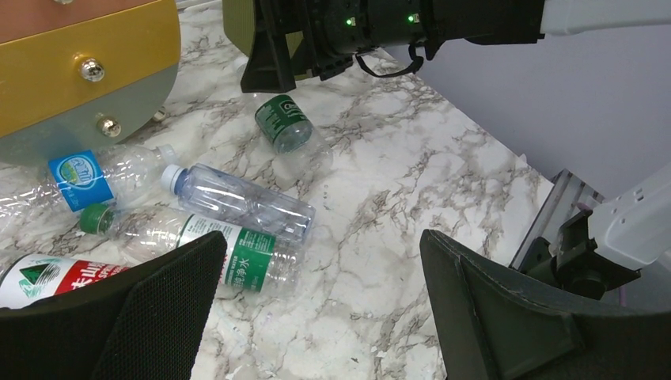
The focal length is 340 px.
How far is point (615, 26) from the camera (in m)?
0.23
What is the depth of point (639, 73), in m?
0.53
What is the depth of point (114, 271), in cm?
30.4
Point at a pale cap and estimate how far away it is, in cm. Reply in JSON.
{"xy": [170, 178], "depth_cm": 39.2}
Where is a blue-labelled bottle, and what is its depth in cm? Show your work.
Pixel: (79, 178)
Opposite edges: (78, 153), (90, 204)
Size in the image = sqrt((90 - 78)**2 + (204 - 153)**2) = 52 px
Actual size ~ 5.6 cm
Distance = focal length * actual size / size in the image = 340 * 5.6 / 52 = 36.6 cm
